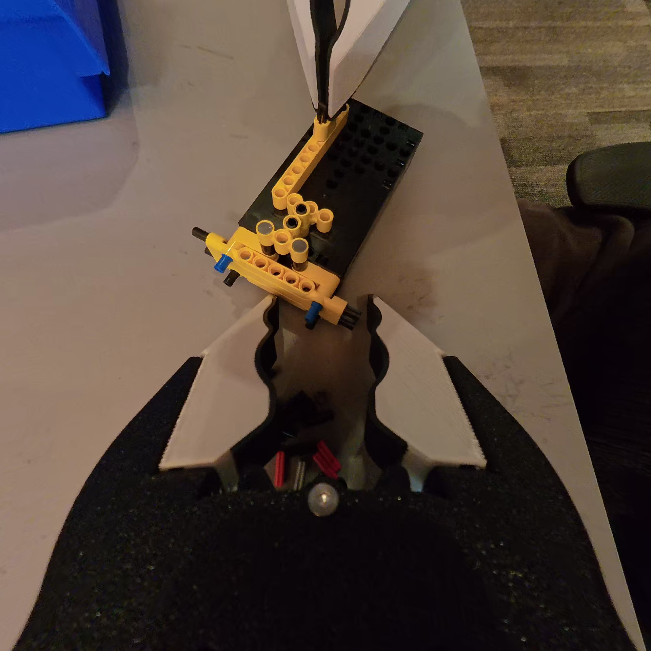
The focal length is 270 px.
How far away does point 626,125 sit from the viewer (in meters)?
1.160

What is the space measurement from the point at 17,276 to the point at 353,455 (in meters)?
0.204

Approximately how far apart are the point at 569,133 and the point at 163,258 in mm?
1658

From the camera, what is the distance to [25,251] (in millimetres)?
152

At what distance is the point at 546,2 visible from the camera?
128.6cm

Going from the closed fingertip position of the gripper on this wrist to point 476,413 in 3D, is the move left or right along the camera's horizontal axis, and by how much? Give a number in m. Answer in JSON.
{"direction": "right", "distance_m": 0.041}

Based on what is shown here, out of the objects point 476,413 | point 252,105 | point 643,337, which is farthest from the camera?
point 643,337

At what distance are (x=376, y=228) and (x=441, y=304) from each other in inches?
2.40

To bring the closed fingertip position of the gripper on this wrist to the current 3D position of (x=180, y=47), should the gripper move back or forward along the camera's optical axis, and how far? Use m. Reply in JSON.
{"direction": "forward", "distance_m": 0.034}

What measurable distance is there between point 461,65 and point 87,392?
32.0 centimetres

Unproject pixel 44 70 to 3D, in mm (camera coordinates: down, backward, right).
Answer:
(-130, -139, -142)

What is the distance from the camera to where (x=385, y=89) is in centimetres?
19.1

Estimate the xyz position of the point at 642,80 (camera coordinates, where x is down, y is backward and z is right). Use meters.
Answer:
(-1.092, -1.219, 1.415)

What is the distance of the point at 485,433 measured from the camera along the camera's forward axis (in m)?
0.068

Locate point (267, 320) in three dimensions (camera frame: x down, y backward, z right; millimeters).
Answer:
(-2, -112, -24)

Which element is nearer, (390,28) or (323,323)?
(390,28)

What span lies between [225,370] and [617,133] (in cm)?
183.9

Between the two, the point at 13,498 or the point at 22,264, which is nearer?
the point at 13,498

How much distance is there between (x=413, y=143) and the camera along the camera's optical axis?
0.504 feet

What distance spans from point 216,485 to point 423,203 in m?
0.182

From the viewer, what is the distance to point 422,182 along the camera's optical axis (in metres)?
0.177

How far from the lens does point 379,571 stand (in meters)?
0.043

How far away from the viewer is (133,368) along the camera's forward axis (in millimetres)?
143

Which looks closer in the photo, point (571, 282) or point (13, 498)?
point (13, 498)

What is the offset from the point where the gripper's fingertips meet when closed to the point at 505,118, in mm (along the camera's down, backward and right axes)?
(-837, -972, 740)

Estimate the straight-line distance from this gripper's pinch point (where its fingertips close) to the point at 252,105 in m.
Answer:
0.143

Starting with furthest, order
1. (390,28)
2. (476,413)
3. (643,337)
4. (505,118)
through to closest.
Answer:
(505,118) → (643,337) → (390,28) → (476,413)
